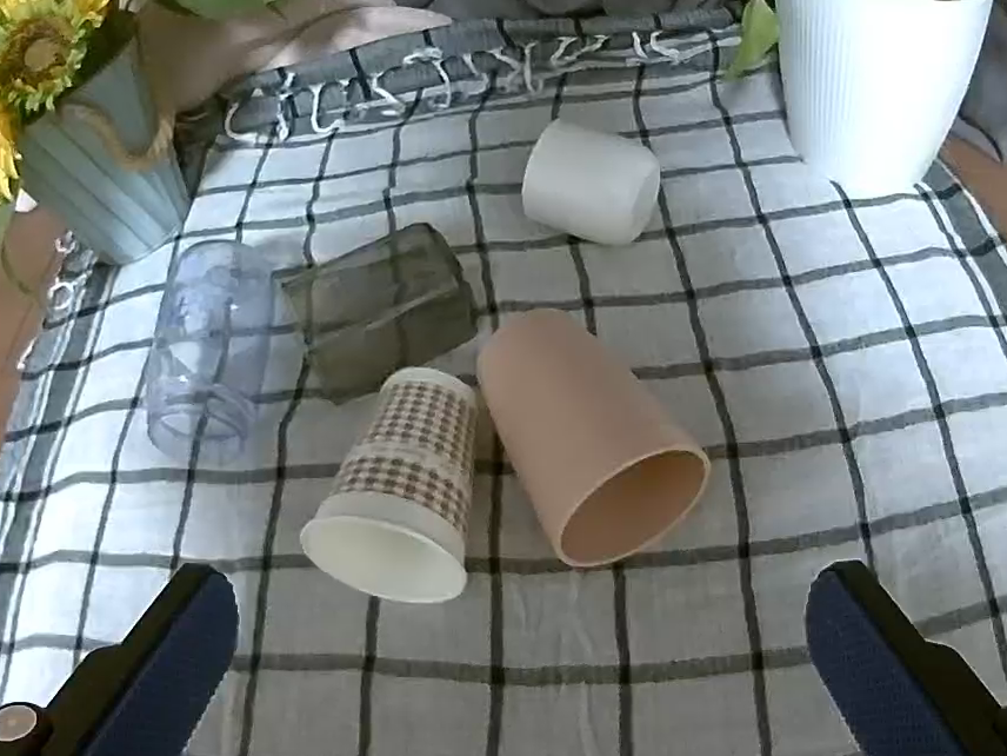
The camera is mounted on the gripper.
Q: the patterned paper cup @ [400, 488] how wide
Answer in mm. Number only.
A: 58
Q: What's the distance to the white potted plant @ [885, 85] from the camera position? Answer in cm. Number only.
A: 35.8
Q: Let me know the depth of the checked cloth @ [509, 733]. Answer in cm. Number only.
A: 27.8
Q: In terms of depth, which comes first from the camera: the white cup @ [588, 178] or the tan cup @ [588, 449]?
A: tan cup
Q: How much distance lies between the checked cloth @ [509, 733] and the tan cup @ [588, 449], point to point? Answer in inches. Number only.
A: 5.0
